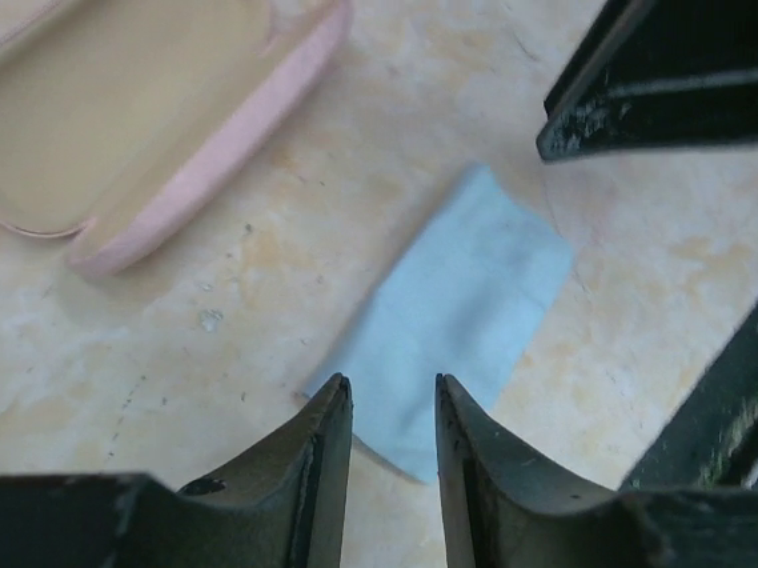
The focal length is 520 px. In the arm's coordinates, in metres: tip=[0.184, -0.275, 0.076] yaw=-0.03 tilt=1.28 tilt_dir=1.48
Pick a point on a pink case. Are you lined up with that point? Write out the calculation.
Pink case: pixel (88, 139)
Going straight down, the gripper lands at: (365, 428)
Offset right in the image ≈ -0.118 m
Offset up in the image ≈ 0.108 m
Image right, in the arm's axes = (cos(yaw), sin(yaw)) = (cos(-0.03), sin(-0.03)) = (1.000, -0.030)
Image up, in the arm's axes = (-sin(yaw), cos(yaw)) = (0.030, 1.000)
Move = offset right × image right + offset up × image up = -0.118 × (1.000, -0.030) + 0.108 × (0.030, 1.000) = (-0.115, 0.112) m
New position = tip + move = (0.184, -0.275) + (-0.115, 0.112) = (0.069, -0.163) m
Length of the move = √((-0.115)² + 0.112²) = 0.161 m
Lined up (within 0.02 m)? 0.161 ≥ 0.02, so no
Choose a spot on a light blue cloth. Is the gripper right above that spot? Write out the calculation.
Light blue cloth: pixel (458, 310)
Going straight down, the gripper lands at: (365, 428)
Offset right in the image ≈ 0.040 m
Offset up in the image ≈ 0.055 m
Image right, in the arm's axes = (cos(yaw), sin(yaw)) = (cos(-0.03), sin(-0.03)) = (1.000, -0.030)
Image up, in the arm's axes = (-sin(yaw), cos(yaw)) = (0.030, 1.000)
Move = offset right × image right + offset up × image up = 0.040 × (1.000, -0.030) + 0.055 × (0.030, 1.000) = (0.042, 0.054) m
New position = tip + move = (0.184, -0.275) + (0.042, 0.054) = (0.226, -0.221) m
Length of the move = √(0.042² + 0.054²) = 0.068 m
Lined up (within 0.02 m)? 0.068 ≥ 0.02, so no
